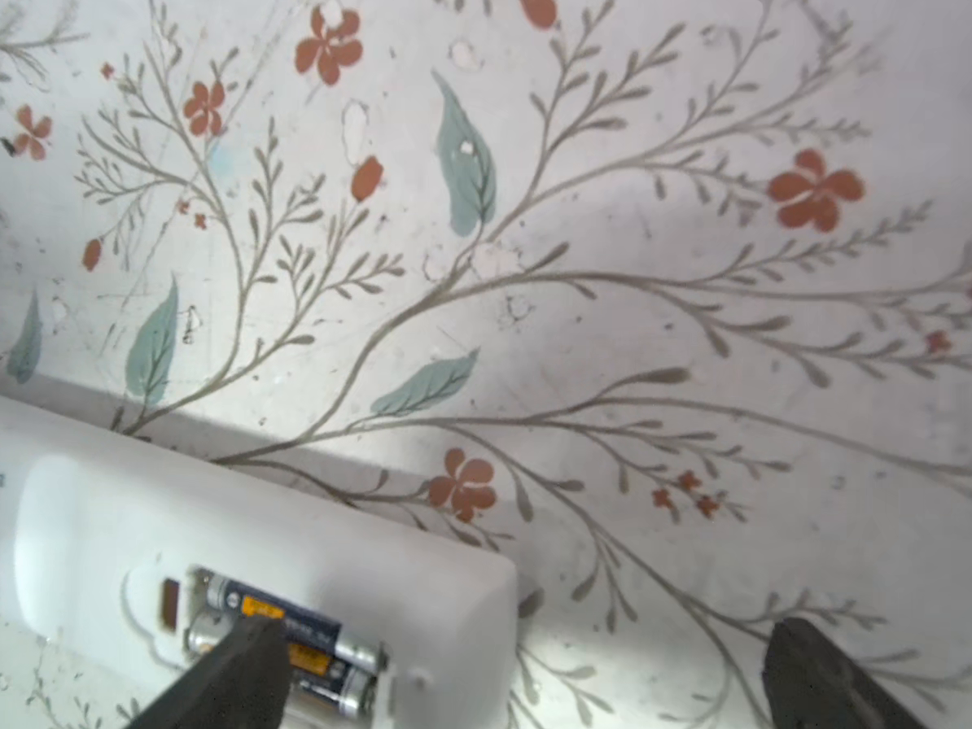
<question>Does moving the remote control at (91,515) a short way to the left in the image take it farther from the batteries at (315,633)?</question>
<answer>Yes.</answer>
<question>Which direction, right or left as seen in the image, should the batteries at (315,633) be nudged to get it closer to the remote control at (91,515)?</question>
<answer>Left.</answer>
